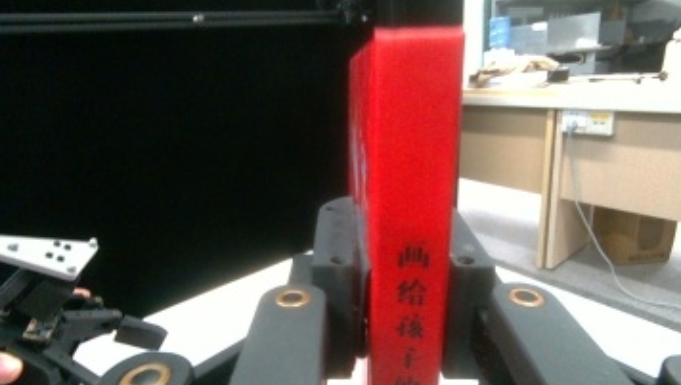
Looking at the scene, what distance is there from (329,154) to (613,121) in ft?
3.204

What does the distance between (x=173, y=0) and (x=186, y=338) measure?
1.018 metres

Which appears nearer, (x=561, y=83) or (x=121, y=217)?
(x=121, y=217)

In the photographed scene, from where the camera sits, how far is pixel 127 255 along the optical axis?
117.1cm

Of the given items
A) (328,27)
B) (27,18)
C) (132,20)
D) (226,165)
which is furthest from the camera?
(328,27)

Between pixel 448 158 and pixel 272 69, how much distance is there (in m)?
1.364

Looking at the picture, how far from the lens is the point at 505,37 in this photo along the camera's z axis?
4.946 m

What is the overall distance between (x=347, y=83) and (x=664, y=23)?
14.211ft

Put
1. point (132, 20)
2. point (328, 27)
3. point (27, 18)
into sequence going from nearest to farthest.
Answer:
point (27, 18) < point (132, 20) < point (328, 27)

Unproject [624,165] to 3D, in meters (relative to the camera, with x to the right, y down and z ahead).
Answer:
(0.969, -0.092, 1.399)

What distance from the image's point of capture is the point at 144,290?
121.3 centimetres

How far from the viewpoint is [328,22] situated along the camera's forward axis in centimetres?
142.2

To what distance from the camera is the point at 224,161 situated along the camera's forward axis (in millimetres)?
1305

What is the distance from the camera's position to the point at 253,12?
1.268 meters

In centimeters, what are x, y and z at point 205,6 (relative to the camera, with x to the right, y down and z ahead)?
(-38.5, -53.0, 120.1)

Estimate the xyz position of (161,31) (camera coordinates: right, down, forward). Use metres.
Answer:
(-0.482, -0.433, 1.132)

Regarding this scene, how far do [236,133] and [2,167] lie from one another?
1.924ft

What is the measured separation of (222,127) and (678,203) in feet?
4.791

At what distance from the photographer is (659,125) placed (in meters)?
1.290

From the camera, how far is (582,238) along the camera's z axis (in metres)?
1.804

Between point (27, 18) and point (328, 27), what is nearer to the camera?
point (27, 18)

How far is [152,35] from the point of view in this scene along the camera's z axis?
3.676 ft
